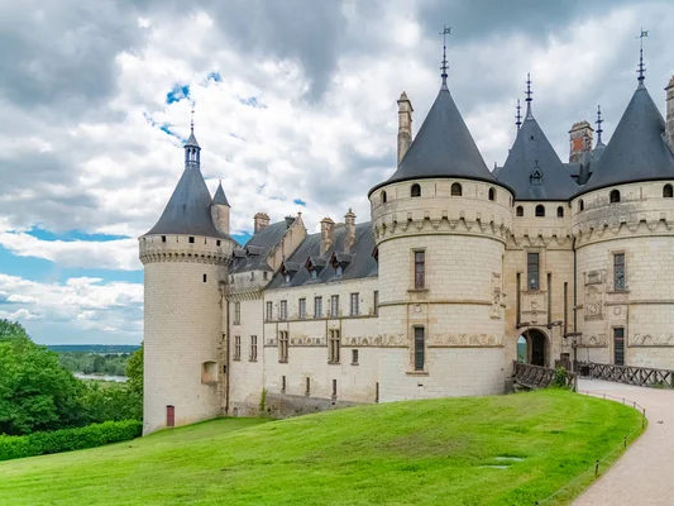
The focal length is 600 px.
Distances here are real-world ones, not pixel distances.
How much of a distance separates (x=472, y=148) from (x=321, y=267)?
1462cm

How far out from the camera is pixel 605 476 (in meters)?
10.9

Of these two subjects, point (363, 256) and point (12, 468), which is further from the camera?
point (363, 256)

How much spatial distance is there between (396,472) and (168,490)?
4.96 metres

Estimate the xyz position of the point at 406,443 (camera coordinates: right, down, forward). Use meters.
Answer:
(1.72, 4.69, 14.70)

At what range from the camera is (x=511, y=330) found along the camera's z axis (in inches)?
1149

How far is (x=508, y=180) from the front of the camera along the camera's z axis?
103ft

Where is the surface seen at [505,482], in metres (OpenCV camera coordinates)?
(2.97, 4.06, 10.49)

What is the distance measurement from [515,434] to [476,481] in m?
4.04

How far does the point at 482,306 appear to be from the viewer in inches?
994

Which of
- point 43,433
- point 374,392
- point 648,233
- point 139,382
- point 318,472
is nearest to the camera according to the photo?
point 318,472

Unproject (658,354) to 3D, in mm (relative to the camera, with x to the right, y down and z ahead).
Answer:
(13927, 4415, 25589)

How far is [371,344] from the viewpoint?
32.7 metres

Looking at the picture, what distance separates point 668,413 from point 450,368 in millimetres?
9142

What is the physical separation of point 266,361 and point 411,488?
1234 inches

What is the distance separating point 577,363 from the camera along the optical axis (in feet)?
92.2

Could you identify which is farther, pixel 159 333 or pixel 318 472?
pixel 159 333

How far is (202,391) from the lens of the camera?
143ft

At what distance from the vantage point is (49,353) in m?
47.9

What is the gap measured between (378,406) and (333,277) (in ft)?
50.6

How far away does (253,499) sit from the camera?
11119 millimetres

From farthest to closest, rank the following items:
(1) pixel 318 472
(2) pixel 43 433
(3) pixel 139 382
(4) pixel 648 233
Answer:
(3) pixel 139 382 → (2) pixel 43 433 → (4) pixel 648 233 → (1) pixel 318 472

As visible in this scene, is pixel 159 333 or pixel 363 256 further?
pixel 159 333
